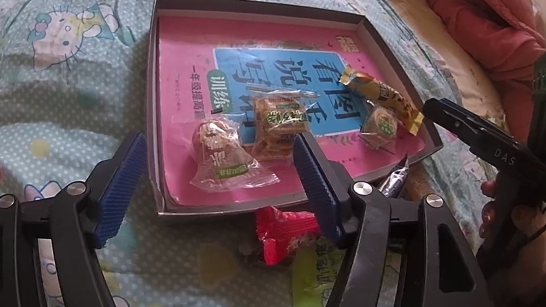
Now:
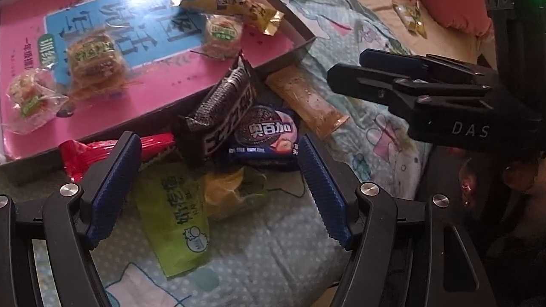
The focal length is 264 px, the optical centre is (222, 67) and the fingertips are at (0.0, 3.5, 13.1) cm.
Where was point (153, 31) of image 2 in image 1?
[323, 104]
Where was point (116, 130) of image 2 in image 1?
[309, 203]
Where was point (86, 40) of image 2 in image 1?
[279, 101]
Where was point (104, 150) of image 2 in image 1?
[305, 223]
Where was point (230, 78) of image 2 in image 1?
[398, 175]
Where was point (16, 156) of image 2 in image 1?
[187, 204]
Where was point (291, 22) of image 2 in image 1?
[426, 124]
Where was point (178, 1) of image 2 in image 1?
[346, 79]
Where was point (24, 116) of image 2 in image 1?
[223, 174]
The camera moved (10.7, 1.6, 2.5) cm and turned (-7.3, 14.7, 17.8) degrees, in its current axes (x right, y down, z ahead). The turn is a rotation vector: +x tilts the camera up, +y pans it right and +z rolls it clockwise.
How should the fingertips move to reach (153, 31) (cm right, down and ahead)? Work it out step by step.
Same point in image 1: (323, 104)
Lens distortion: too large to triangulate
Depth ≈ 25.5 cm
Right of the camera ≈ -6.9 cm
Down from the camera ≈ -3.5 cm
From the fingertips = (right, down, depth) - fingertips = (-6.9, -3.5, 25.5) - (0.0, 3.5, 13.1) = (-6.9, -7.0, 12.4) cm
Would the fingertips close on that exact spot? no
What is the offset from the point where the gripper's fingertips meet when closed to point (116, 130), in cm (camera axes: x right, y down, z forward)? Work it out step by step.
Same point in image 1: (309, 203)
Lens distortion: too large to triangulate
Depth ≈ 15.8 cm
Right of the camera ≈ -6.9 cm
Down from the camera ≈ 4.1 cm
From the fingertips = (right, down, depth) - fingertips = (-6.9, 4.1, 15.8) - (0.0, 3.5, 13.1) = (-6.9, 0.6, 2.7) cm
Would the fingertips close on that exact spot? no
